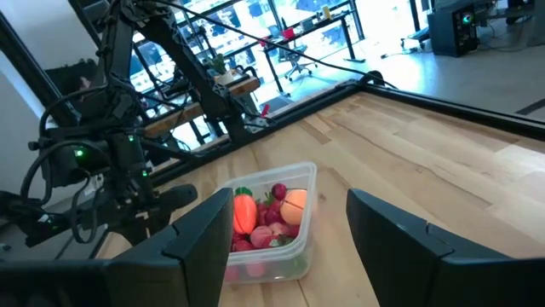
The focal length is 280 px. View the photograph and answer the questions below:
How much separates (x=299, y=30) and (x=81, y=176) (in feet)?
13.383

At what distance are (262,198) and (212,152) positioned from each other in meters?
0.364

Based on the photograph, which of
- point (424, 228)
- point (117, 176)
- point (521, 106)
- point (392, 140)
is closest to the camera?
point (424, 228)

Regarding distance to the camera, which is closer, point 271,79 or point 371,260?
point 371,260

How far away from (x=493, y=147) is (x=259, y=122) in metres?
0.562

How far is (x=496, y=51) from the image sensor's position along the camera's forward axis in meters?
3.088

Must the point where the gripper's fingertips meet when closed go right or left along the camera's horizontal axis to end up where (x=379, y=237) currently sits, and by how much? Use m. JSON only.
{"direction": "right", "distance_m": 0.022}

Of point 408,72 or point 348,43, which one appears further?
point 348,43

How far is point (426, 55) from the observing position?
3.859m

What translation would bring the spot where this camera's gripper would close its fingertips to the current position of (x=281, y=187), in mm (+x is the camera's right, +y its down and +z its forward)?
(5, 33, 313)

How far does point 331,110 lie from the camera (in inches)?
29.80

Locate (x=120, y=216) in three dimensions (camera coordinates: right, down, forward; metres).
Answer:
(-0.209, 0.087, 0.380)

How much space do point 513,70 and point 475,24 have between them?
1132 mm

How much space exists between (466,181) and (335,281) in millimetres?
219

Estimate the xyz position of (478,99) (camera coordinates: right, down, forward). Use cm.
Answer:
(180.9, -47.3, 238.9)

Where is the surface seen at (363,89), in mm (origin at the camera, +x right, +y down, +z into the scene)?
(265, -186, 795)

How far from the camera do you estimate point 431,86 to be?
295.6cm

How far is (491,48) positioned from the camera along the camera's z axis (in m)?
3.184

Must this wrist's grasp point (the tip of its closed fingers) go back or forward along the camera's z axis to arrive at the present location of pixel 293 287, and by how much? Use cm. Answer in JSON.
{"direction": "forward", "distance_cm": 21.5}

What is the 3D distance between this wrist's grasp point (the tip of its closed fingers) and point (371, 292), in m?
0.234

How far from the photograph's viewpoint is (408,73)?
353.0 cm

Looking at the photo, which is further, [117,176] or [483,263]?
[117,176]

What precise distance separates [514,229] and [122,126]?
1.643 ft

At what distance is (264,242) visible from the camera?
35.6cm

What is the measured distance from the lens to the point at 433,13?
3458 millimetres

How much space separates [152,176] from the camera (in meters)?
0.813

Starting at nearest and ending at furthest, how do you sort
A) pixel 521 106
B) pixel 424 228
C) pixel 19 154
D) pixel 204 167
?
pixel 424 228
pixel 204 167
pixel 521 106
pixel 19 154
